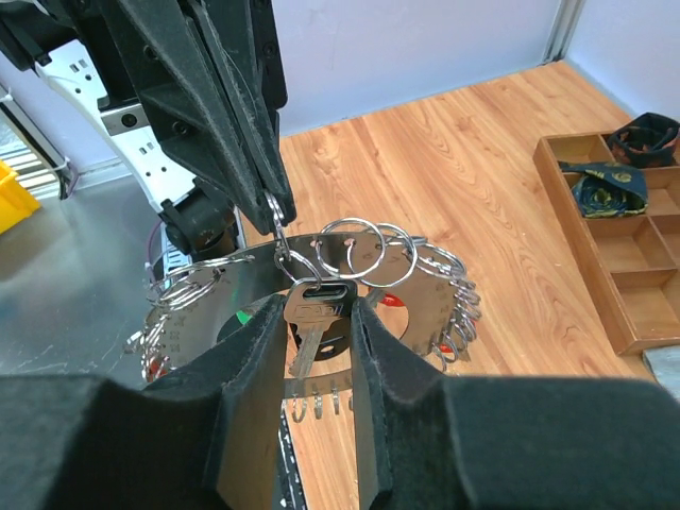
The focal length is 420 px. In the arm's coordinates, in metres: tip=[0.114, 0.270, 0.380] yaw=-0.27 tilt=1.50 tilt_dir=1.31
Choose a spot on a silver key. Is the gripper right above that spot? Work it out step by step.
Silver key: at (315, 307)
Where the gripper would land: (318, 306)
Gap right in the picture ~ 0.000 m
Gap up in the picture ~ -0.003 m
Picture right, in the arm's axes = (cos(yaw), sin(yaw)) = (cos(-0.27), sin(-0.27)) = (0.964, -0.267)
Picture up, in the arm's axes = (-sin(yaw), cos(yaw)) = (0.267, 0.964)
Move = gap right * picture right + gap up * picture up = 0.000 * (0.964, -0.267) + (-0.003) * (0.267, 0.964) = (-0.001, -0.003) m
Goal = tip + move = (0.114, 0.270) + (-0.001, -0.003) = (0.113, 0.267) m
Distance to move = sqrt((-0.001)**2 + (-0.003)**2) = 0.003 m
Lined up (within 0.02 m)? 0.003 < 0.02, so yes
